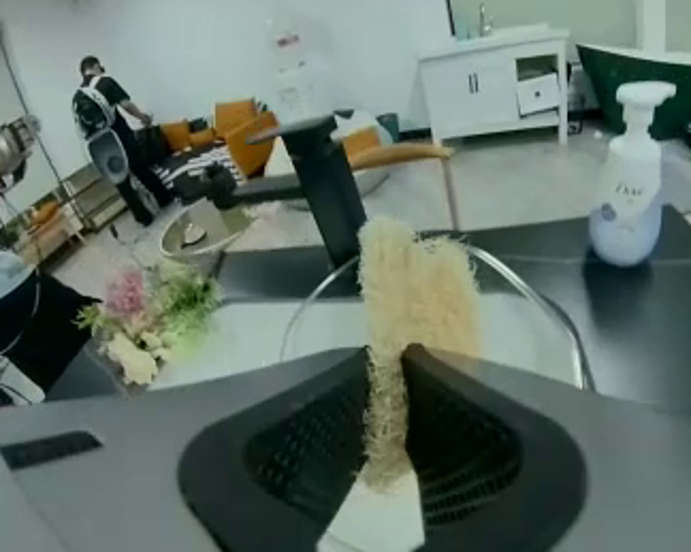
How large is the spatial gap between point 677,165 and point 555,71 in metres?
0.992

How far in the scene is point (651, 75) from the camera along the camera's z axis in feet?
3.705

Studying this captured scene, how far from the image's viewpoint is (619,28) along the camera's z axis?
1426 mm

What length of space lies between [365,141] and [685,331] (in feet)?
7.405

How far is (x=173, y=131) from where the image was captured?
10.651 feet

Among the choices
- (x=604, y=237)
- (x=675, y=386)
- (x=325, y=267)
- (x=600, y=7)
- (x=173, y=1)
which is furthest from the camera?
(x=173, y=1)

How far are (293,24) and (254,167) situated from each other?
49.91 inches

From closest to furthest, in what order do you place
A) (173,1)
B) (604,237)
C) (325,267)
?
1. (604,237)
2. (325,267)
3. (173,1)

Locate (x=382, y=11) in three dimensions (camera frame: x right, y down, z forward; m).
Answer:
(0.222, -2.021, 1.925)

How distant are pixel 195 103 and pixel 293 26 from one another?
155.1cm

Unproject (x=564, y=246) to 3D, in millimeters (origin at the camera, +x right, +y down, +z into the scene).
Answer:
(231, -22, 295)

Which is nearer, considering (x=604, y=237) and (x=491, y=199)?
(x=604, y=237)

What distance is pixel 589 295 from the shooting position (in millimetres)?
249

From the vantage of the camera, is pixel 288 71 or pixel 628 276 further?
pixel 288 71

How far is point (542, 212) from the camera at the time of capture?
143.1 cm

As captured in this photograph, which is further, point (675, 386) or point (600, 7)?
point (600, 7)

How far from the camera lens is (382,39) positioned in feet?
6.826

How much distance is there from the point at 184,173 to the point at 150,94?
1.402 meters

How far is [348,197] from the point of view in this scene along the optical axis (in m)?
0.322

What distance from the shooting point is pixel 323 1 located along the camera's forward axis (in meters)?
1.987

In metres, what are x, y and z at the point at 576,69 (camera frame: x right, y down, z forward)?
(1.691, -1.451, 1.631)

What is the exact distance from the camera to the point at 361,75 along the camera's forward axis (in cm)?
234.4

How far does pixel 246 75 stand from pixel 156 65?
1228 millimetres
